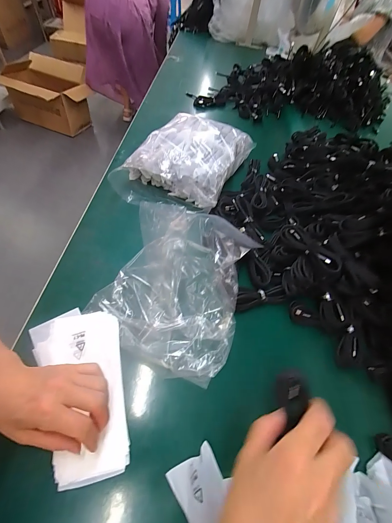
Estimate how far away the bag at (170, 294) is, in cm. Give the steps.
Endpoints: (218, 216), (142, 360)
Real size: about 23.3 cm
Size in the image = sqrt((218 - 142)^2 + (360 - 216)^2) = 163 px
Focal length: about 240 px
Distance = focal length * real size / size in the image = 240 * 23.3 / 163 = 34.3 cm
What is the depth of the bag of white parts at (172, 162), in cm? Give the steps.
Endpoints: (136, 204), (221, 122)
Real size: about 26.4 cm
Size in the image = sqrt((221 - 136)^2 + (204 - 122)^2) = 118 px
Distance = focal length * real size / size in the image = 240 * 26.4 / 118 = 53.7 cm
